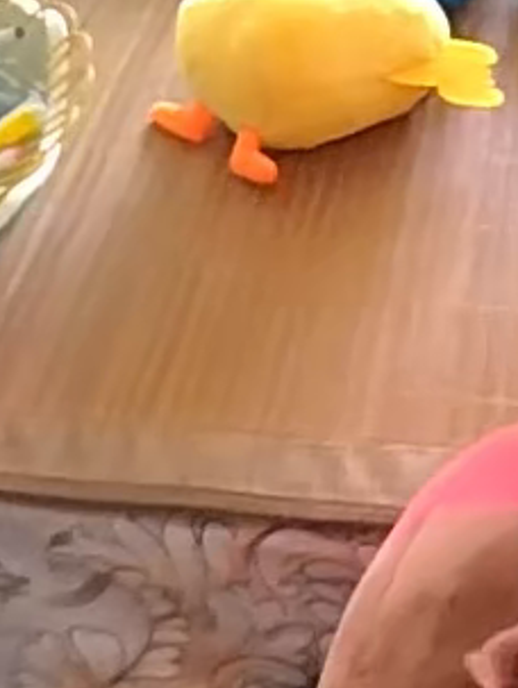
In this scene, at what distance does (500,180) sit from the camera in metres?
0.824

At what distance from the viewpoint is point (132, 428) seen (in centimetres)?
71.0

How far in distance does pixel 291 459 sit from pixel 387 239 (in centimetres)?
17.3

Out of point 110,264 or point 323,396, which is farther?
point 110,264

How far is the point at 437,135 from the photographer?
0.862 metres

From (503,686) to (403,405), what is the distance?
0.343m

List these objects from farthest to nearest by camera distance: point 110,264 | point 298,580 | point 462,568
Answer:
point 110,264 → point 298,580 → point 462,568

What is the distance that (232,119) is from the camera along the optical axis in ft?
2.807

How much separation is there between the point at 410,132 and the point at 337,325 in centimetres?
19.1

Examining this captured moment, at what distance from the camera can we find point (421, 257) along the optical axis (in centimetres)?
77.6

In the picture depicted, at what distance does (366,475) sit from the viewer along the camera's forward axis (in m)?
0.680

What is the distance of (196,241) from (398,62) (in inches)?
7.00

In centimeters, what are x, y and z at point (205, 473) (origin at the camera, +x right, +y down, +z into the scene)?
(-2.7, 6.7, 68.3)

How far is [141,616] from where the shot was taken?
2.346ft

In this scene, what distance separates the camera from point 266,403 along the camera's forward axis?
71.2 cm

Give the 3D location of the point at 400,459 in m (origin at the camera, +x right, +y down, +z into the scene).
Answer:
(0.075, 0.061, 0.685)

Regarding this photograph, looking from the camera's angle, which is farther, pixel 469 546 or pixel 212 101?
pixel 212 101

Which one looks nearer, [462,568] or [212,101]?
[462,568]

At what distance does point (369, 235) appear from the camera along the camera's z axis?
0.794 meters

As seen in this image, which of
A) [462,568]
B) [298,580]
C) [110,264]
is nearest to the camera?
[462,568]

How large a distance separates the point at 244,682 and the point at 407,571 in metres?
0.246

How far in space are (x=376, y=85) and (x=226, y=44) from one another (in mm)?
99

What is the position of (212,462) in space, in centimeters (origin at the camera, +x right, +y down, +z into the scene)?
(-2.4, 6.1, 68.8)
